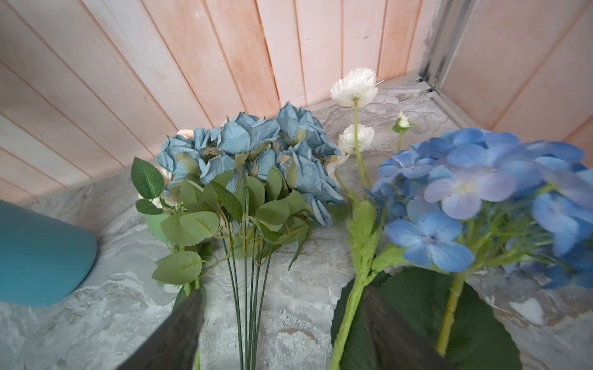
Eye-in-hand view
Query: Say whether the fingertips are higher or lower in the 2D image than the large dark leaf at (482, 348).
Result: higher
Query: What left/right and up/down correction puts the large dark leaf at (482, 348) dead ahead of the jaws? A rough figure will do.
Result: right 159 millimetres / down 95 millimetres
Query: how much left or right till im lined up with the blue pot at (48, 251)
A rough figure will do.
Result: left 278 millimetres
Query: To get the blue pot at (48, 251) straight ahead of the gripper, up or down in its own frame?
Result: down
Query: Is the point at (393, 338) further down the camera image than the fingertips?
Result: yes
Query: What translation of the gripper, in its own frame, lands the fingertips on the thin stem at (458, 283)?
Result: right 150 millimetres / down 62 millimetres / forward 55 millimetres
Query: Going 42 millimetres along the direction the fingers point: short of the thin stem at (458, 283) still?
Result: yes
